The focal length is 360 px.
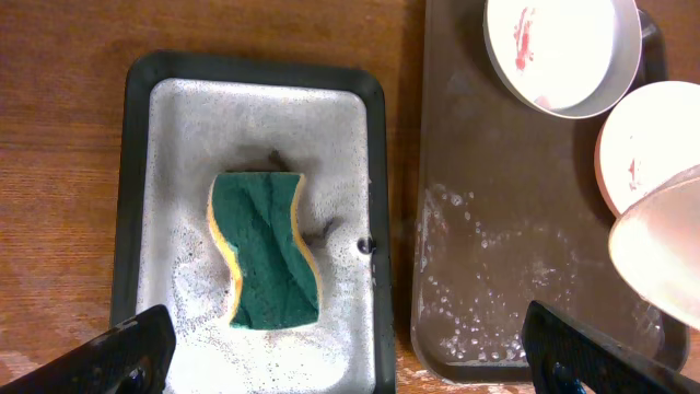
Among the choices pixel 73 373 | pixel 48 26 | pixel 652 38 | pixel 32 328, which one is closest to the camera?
pixel 73 373

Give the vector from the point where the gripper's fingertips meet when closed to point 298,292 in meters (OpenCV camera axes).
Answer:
(-0.036, 0.034, 0.159)

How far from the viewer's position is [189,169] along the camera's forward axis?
0.276m

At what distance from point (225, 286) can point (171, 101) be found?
15.2cm

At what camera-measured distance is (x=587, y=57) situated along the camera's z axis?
0.393m

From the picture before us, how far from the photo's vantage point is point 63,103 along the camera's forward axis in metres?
0.269

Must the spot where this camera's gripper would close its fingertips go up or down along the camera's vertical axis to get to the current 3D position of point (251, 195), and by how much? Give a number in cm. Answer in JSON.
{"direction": "up", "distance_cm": 3.6}

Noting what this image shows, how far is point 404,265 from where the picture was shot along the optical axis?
310 mm

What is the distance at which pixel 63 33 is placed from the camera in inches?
10.91

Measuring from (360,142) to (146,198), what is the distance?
17.5 cm

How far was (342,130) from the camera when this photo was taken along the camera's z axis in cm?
30.9

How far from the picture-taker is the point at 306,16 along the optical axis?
0.328 metres

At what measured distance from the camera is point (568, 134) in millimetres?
377

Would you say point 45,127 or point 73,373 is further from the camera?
point 45,127

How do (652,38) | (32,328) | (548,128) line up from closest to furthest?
(32,328)
(548,128)
(652,38)

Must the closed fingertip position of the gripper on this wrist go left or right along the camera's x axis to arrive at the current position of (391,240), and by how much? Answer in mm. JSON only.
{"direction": "right", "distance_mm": 37}

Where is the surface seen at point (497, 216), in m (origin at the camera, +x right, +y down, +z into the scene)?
(0.141, 0.017, 0.339)

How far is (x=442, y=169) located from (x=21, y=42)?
0.356m

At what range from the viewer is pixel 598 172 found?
362 millimetres

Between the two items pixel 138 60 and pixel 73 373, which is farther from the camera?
pixel 138 60

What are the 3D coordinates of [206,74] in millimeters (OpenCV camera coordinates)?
(-117, -101, 288)

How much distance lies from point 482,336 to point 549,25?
0.334m

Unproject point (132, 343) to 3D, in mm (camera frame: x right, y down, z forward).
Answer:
(-48, 32, 78)

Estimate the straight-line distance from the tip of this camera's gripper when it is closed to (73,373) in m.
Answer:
0.058

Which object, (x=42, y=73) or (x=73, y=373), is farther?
(x=42, y=73)

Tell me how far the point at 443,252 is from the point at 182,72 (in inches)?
10.54

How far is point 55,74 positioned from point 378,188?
0.881 ft
